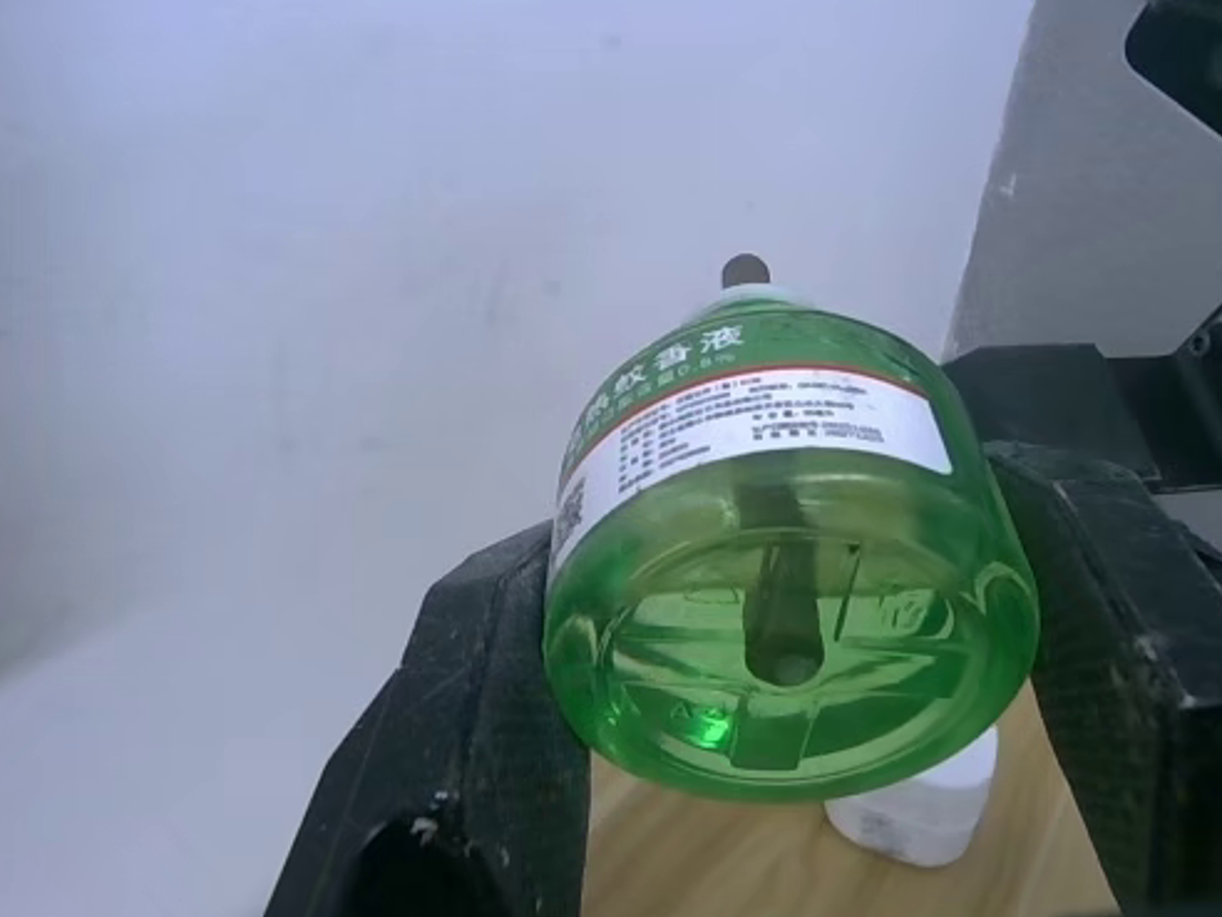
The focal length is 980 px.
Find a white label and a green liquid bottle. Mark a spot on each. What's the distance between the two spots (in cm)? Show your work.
White label: pixel (768, 408), depth ≈ 8.3 cm
Green liquid bottle: pixel (791, 597), depth ≈ 8.2 cm
Difference across the image ≈ 1.6 cm
Depth difference = 8.3 - 8.2 = 0.1 cm
Total distance = √(difference across the image² + depth difference²) = √(1.6² + 0.1²) = 1.6 cm
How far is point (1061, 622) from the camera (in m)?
0.080
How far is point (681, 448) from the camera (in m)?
0.082
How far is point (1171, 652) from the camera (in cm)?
6.4
